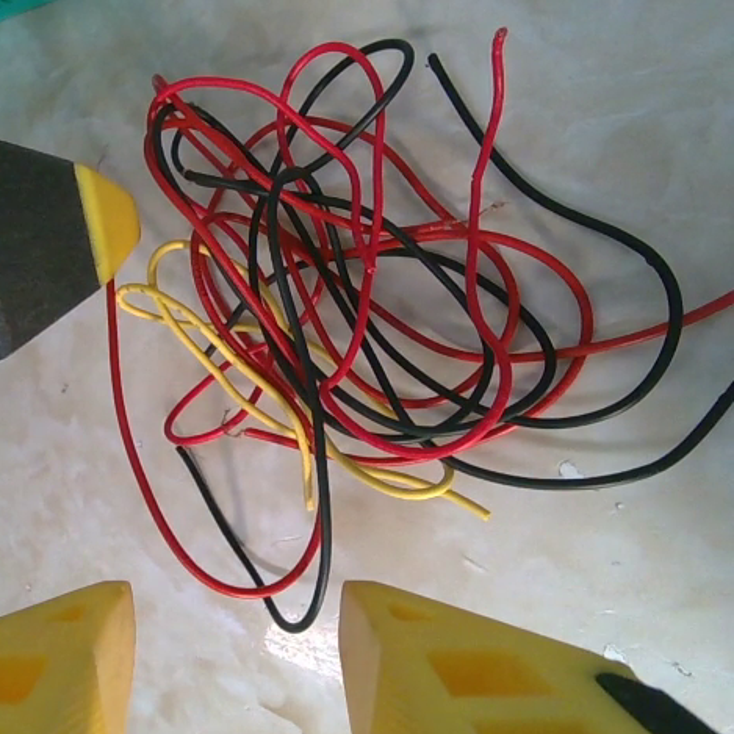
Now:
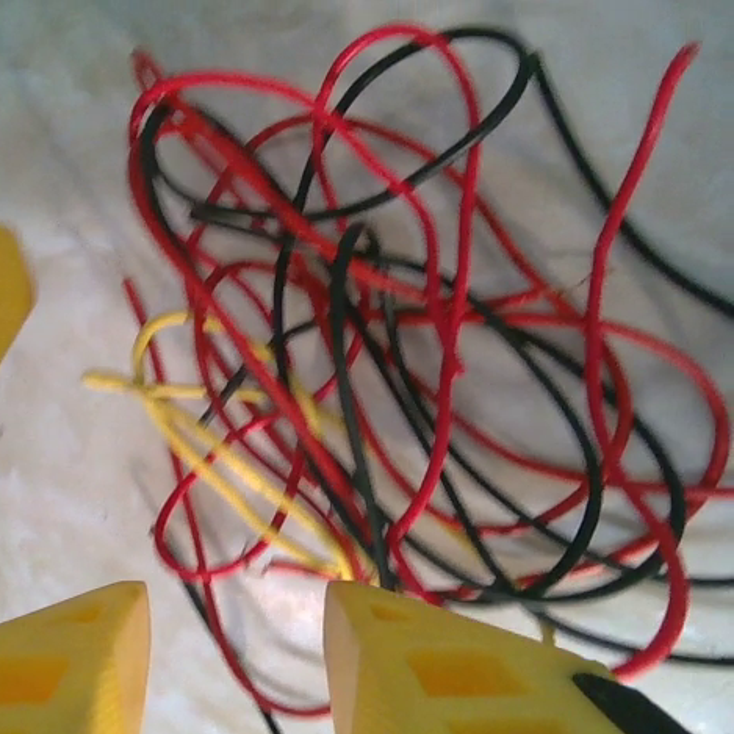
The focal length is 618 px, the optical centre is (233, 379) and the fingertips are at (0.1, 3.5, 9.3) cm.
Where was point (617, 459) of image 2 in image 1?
[507, 339]
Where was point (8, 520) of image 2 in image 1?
[68, 458]
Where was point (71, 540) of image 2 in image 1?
[115, 467]
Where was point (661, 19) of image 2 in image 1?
[519, 18]
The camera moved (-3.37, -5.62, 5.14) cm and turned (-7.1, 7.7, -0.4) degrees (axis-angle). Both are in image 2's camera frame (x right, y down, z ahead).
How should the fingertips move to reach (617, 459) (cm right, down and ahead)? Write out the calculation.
Same point in image 1: (507, 339)
Lens distortion: small
Without the rotation = (507, 339) rotated by (7.1, -7.7, 0.4) degrees = (416, 266)
Shift in x = 416 - 617 = -201 px
Pixels from centre = 416 - 233 = 183 px
Depth = (focal length · move right - pixels from centre · move ahead) / shift = (618 · (-3.37) - 183 · 5.14) / (-201) = (-2082.66 - 940.62) / (-201) = -3023.28 / (-201) = 15.0 cm
Right of the camera = (x - centre x) · depth / focal length = (617 - 233) · 15.0 / 618 = 9.3 cm
Down from the camera = (y - centre y) · depth / focal length = (459 - 379) · 15.0 / 618 = 1.9 cm
From the fingertips = (right, down, depth) - fingertips = (9.3, 1.9, 15.0) - (0.1, 3.5, 9.3) = (9.2, -1.6, 5.7) cm
Between the fingers? no
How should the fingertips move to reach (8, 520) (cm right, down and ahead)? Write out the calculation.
Same point in image 1: (68, 458)
Lens distortion: small
Without the rotation = (68, 458) rotated by (7.1, -7.7, 0.4) degrees = (-23, 381)
Shift in y = 381 - 520 = -139 px
Pixels from centre = 381 - 379 = 2 px
Depth = (focal length · move down - pixels from centre · move ahead) / shift = (618 · (-5.62) - 2 · 5.14) / (-139) = (-3473.16 - 10.28) / (-139) = -3483.44 / (-139) = 25.1 cm
Right of the camera = (x - centre x) · depth / focal length = (8 - 233) · 25.1 / 618 = -9.1 cm
Down from the camera = (y - centre y) · depth / focal length = (520 - 379) · 25.1 / 618 = 5.7 cm
From the fingertips = (right, down, depth) - fingertips = (-9.1, 5.7, 25.1) - (0.1, 3.5, 9.3) = (-9.2, 2.2, 15.8) cm
Between the fingers? no
